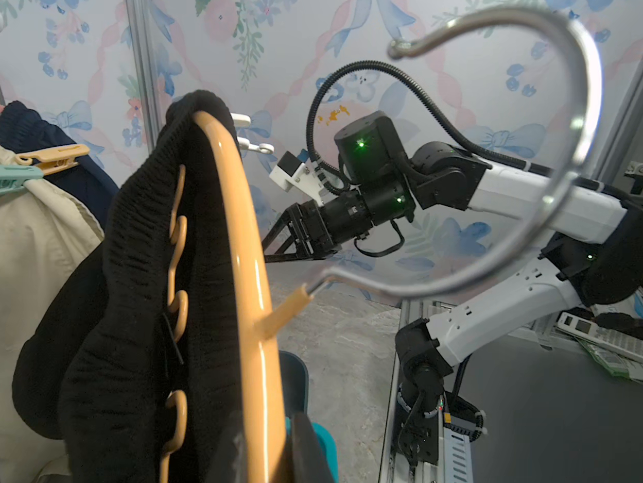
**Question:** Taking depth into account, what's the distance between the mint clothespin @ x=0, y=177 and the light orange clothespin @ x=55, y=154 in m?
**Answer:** 0.062 meters.

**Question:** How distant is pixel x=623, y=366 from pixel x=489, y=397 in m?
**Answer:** 0.320 meters.

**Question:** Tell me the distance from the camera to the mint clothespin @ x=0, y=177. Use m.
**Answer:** 0.261 meters.

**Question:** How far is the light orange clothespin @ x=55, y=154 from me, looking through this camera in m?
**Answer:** 0.315 meters.

